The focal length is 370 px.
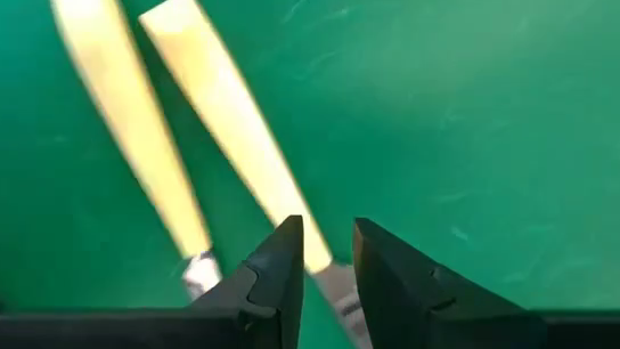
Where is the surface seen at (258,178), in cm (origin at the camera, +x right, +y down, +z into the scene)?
(-2.0, 0.2, 14.0)

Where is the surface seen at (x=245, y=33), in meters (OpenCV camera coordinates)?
(-0.024, -0.051, 0.133)

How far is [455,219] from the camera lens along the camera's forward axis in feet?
0.52

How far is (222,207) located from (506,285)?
0.423ft

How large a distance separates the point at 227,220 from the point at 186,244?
1.8 centimetres

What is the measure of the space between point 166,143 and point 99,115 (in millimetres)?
29

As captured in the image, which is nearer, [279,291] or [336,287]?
[279,291]

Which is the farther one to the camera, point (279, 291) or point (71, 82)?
point (71, 82)

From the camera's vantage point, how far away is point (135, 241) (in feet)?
0.48

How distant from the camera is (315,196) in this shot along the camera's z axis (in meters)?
0.15

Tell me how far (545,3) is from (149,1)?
147mm

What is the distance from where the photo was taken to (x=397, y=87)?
0.470 feet

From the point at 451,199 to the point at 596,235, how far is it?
2.76 inches

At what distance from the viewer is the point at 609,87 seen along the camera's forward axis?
0.15 meters

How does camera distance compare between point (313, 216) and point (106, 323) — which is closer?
point (106, 323)

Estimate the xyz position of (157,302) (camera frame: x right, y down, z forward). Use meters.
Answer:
(-0.064, 0.054, 0.153)

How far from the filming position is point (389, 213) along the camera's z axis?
0.15m

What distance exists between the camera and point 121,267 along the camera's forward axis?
14.8cm

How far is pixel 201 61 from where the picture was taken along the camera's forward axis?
126 mm

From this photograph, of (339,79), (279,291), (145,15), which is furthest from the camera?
(339,79)

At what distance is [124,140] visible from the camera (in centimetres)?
12.8

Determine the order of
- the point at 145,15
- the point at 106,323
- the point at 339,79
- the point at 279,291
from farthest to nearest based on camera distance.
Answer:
the point at 339,79
the point at 145,15
the point at 279,291
the point at 106,323
